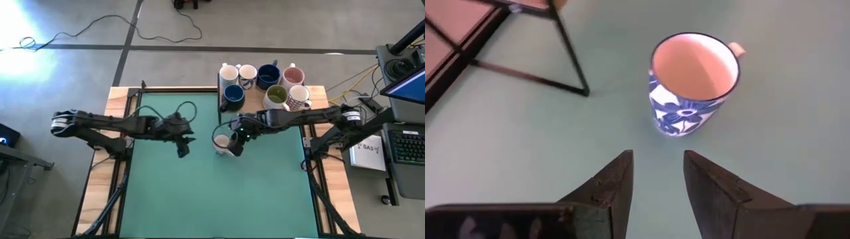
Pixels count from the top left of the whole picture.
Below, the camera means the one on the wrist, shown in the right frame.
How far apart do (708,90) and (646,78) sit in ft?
0.402

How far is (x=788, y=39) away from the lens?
1.184 feet

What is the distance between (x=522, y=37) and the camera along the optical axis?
36.1cm

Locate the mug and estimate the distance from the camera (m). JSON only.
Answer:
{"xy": [691, 84], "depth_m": 0.232}

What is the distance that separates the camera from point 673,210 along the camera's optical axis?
24.5 cm

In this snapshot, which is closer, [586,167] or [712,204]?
[712,204]

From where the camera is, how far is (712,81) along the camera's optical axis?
0.222 metres

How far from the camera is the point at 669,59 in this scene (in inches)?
8.74

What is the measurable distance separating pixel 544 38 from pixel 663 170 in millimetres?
291

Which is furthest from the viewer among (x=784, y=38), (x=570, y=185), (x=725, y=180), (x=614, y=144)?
(x=784, y=38)

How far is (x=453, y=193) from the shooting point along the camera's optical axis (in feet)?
0.832

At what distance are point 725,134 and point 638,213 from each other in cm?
15.2

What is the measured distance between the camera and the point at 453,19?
0.361 m

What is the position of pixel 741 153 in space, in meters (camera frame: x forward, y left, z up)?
(0.275, -0.131, -0.041)

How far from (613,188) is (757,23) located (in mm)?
425

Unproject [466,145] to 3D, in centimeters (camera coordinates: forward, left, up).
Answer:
(27.9, 22.6, -3.1)

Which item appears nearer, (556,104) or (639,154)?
(639,154)

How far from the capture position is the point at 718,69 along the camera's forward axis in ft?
0.709
